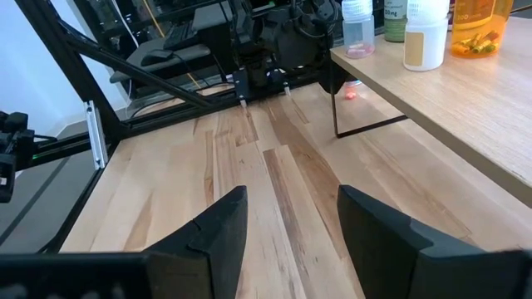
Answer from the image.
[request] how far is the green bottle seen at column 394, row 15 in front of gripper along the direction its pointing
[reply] Approx. 24 cm
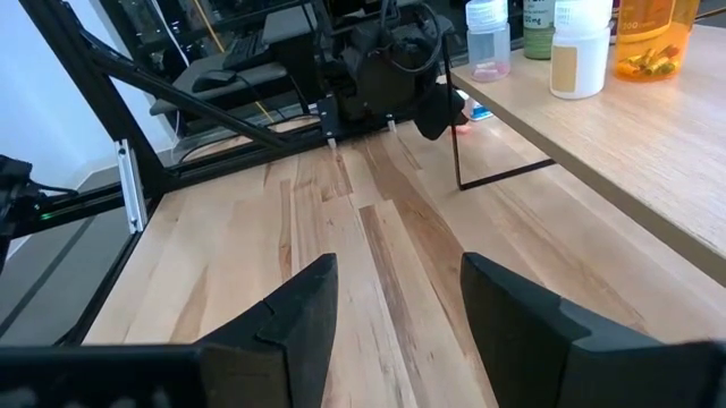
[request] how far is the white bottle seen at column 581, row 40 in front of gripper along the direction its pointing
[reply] Approx. 16 cm
